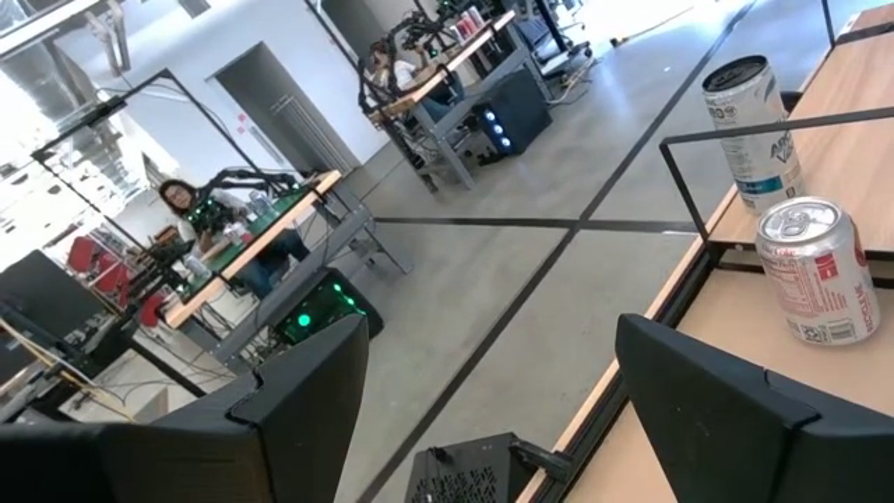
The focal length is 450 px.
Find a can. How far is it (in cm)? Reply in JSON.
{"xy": [812, 253], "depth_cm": 35.6}
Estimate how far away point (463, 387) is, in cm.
187.8
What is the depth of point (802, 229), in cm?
36.6
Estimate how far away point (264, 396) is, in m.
0.066
